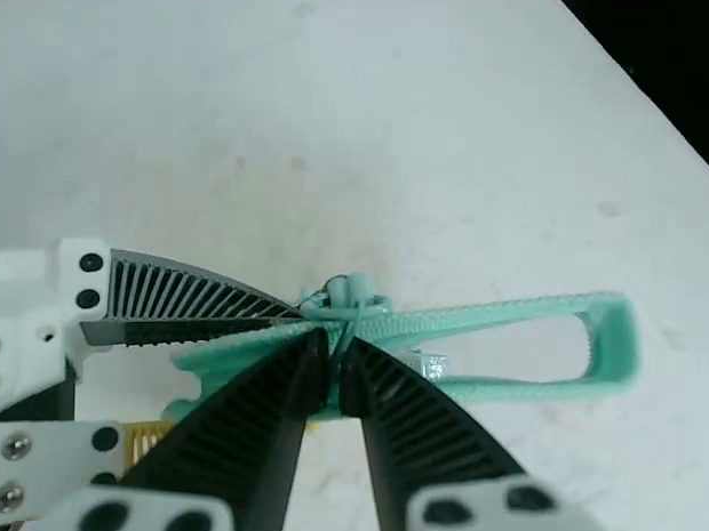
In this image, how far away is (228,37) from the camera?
1.137ft

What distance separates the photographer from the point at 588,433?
299 millimetres

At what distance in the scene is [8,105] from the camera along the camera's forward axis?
324mm

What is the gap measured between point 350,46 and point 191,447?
0.321 m

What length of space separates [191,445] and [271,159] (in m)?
0.264

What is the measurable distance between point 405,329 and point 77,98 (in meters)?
0.282

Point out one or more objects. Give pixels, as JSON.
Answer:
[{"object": "pouch", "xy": [494, 316]}]

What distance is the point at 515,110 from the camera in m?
0.360

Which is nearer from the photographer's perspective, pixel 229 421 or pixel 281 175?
pixel 229 421

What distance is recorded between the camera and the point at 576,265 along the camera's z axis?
33.4 cm

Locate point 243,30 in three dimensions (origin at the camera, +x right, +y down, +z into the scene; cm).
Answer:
(-7.4, -15.8, 34.8)

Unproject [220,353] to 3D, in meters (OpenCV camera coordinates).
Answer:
(-0.042, 0.027, 0.162)

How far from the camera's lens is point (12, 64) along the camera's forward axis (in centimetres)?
32.9

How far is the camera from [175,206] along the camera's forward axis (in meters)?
0.322

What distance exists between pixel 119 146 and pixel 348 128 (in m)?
0.144

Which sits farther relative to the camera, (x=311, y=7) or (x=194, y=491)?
(x=311, y=7)

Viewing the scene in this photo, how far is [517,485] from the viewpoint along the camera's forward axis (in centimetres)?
8.0
